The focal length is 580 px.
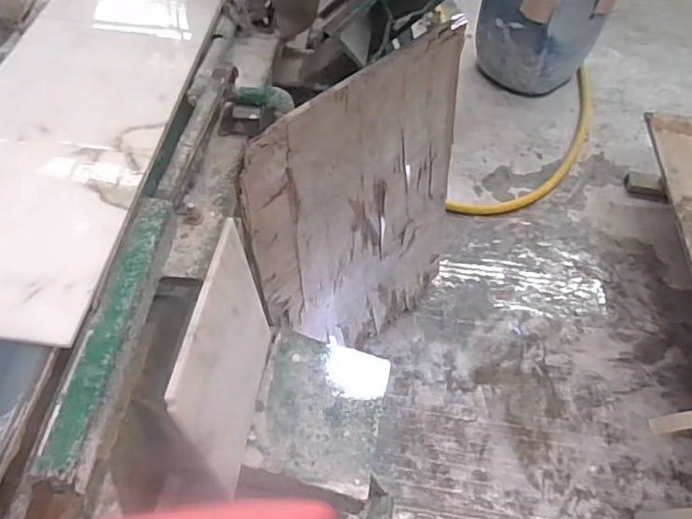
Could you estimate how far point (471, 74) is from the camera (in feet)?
7.279

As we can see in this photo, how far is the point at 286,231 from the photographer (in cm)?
103.8

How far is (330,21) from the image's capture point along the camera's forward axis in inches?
37.41

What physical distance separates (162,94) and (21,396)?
1.610 feet

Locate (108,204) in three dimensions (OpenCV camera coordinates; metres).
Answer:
(-0.315, -0.073, 0.755)

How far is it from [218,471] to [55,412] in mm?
297

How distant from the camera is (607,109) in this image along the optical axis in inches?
83.05

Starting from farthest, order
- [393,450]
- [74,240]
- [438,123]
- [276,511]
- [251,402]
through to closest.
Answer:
[393,450] > [438,123] > [251,402] > [74,240] > [276,511]

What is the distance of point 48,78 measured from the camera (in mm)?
900

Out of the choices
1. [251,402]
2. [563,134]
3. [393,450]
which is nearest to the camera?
[251,402]

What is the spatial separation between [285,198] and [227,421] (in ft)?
1.235

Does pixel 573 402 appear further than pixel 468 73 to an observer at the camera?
No

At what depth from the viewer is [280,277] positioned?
3.630ft

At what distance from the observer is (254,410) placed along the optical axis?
0.989 meters

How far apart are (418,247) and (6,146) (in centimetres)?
93.5

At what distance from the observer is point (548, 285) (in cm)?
167.0

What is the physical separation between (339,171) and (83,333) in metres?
0.561

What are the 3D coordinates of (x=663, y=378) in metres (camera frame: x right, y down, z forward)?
(0.802, 0.303, 1.512)

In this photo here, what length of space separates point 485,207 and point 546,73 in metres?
0.576

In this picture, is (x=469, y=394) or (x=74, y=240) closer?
(x=74, y=240)

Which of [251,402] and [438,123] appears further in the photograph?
[438,123]

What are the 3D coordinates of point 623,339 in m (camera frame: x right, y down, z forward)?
(0.733, 0.213, 1.577)

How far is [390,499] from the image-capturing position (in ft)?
4.198
